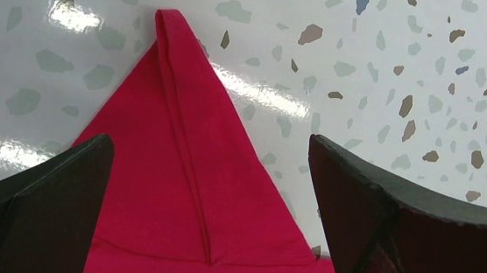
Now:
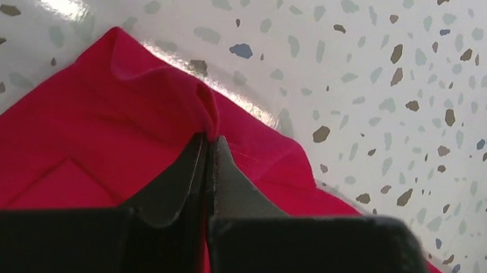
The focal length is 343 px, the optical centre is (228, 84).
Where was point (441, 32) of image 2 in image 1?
[457, 71]
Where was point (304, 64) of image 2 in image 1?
[298, 141]
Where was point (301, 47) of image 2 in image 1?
[293, 125]
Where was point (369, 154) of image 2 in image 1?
hidden
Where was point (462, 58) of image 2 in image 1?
[485, 93]
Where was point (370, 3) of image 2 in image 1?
[369, 59]
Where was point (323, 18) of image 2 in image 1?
[315, 89]
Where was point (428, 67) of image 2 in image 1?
[446, 112]
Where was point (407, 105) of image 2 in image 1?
[424, 157]
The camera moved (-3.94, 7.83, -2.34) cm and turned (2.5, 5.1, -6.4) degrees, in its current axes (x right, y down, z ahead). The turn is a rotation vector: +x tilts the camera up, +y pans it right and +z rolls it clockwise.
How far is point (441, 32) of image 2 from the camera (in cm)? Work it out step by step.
Same point in image 1: (457, 71)
Lens distortion: small
With the camera's turn undone = (457, 71) rotated by (-2.5, -5.1, 6.4) degrees = (415, 109)
Disparity in y = 109 − 32 = 77 px
Pixels from centre = 109 − 84 = 25 px
Depth = (focal length × move down − pixels from centre × move ahead) / disparity = (343 × 7.83 − 25 × (-2.34)) / 77 = (2685.69 − (-58.5)) / 77 = 2744.19 / 77 = 35.6 cm
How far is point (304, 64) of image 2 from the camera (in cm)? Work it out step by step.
Same point in image 1: (298, 141)
Lens distortion: small
With the camera's turn undone = (298, 141) rotated by (-2.5, -5.1, 6.4) degrees = (260, 161)
Disparity in y = 161 − 64 = 97 px
Pixels from centre = 161 − 84 = 77 px
Depth = (focal length × move down − pixels from centre × move ahead) / disparity = (343 × 7.83 − 77 × (-2.34)) / 97 = (2685.69 − (-180.18)) / 97 = 2865.87 / 97 = 29.5 cm
